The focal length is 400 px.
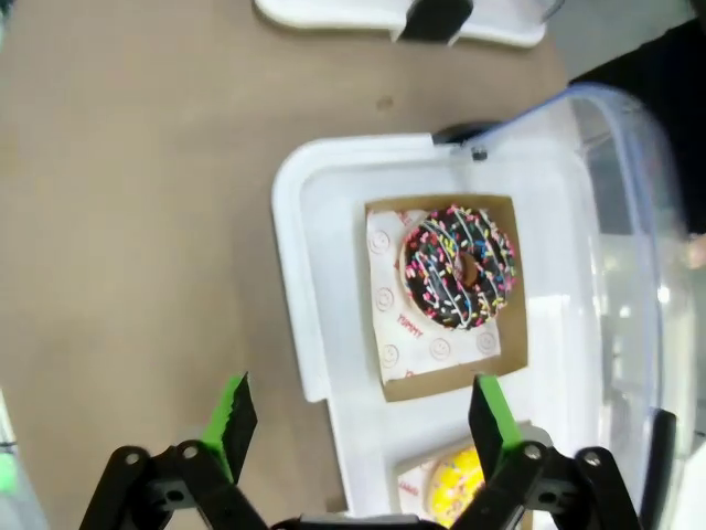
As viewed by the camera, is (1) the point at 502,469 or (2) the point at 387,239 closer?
(1) the point at 502,469

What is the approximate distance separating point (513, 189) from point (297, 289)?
218 millimetres

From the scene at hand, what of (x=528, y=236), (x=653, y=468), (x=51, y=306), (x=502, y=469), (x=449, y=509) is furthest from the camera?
(x=528, y=236)

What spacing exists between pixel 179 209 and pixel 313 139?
11.5 cm

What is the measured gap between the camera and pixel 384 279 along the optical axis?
11.88 inches

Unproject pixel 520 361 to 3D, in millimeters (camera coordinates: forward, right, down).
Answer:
(306, 138, 72)

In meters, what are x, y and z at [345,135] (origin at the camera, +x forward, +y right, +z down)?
(0.306, -0.006, -0.111)

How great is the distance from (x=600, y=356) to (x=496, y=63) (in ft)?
1.04

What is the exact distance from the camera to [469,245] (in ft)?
0.94

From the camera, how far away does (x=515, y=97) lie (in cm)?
35.5

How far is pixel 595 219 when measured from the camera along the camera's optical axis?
1.143 feet

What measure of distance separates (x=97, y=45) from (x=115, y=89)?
55 mm

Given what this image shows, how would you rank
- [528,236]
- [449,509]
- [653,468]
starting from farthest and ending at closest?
[528,236] → [449,509] → [653,468]

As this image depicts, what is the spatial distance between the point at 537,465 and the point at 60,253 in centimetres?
31.5

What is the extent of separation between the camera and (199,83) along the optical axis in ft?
0.90

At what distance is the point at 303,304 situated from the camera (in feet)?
0.87

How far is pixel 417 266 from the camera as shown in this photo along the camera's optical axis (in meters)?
0.28

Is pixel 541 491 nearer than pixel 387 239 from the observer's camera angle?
Yes

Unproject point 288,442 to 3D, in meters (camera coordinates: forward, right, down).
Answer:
(0.284, -0.050, 0.128)

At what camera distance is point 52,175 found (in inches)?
9.45

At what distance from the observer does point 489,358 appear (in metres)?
0.33

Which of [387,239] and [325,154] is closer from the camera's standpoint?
[325,154]

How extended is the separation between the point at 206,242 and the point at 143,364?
10.1 centimetres
